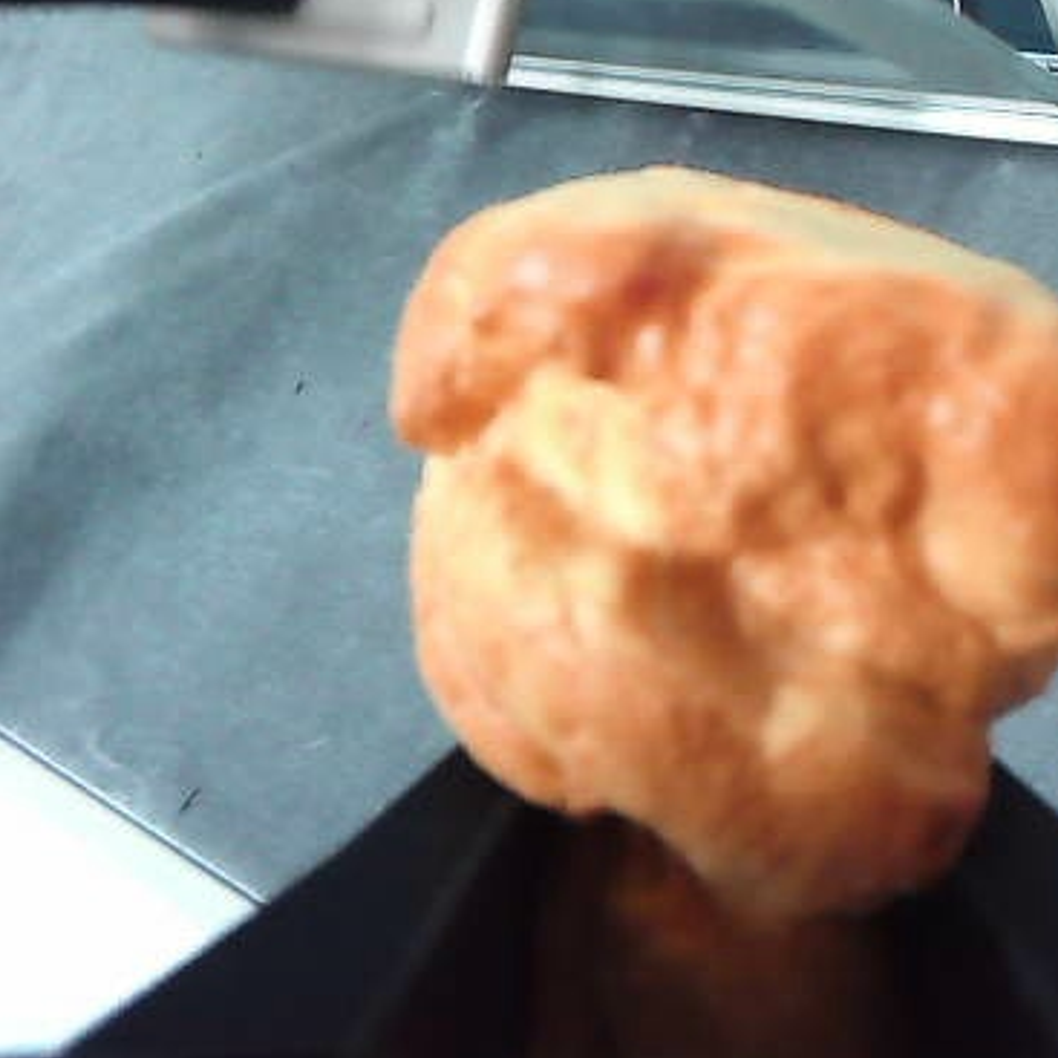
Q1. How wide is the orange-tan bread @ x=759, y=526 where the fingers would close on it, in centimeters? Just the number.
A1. 4.7

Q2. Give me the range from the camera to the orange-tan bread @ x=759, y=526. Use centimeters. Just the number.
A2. 7.7

